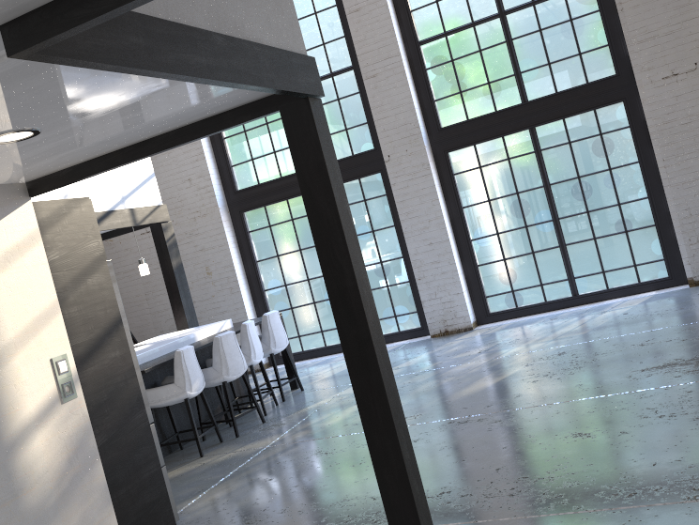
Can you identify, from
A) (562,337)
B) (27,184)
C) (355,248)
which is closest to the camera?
(355,248)

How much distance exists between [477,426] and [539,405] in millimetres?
512

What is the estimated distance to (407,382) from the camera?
26.6ft

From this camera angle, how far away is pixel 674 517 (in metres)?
3.69

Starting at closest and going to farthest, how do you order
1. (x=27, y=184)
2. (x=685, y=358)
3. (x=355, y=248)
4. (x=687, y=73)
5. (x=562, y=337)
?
(x=355, y=248) → (x=27, y=184) → (x=685, y=358) → (x=562, y=337) → (x=687, y=73)

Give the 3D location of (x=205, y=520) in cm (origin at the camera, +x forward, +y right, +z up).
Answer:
(528, -92, -165)

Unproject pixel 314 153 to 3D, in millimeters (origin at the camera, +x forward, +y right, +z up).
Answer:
(3831, -161, 502)

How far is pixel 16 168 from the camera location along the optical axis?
410 centimetres

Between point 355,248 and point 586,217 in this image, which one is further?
point 586,217

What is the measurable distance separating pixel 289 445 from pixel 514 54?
5.73 m

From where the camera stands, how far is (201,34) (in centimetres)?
297

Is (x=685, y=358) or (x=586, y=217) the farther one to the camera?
(x=586, y=217)

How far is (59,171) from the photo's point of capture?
4.51 m

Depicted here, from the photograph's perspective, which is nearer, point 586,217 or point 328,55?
point 586,217

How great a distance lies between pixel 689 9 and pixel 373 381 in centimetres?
707

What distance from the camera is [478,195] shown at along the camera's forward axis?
10439mm

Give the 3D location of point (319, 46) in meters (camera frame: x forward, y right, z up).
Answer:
(10.92, -0.40, 2.84)

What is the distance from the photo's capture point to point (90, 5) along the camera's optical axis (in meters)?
1.97

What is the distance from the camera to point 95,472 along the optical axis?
182 inches

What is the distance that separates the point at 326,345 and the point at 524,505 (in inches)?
287

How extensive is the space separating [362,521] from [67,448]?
1.66m

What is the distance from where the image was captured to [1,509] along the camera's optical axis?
396cm

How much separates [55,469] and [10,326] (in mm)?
795
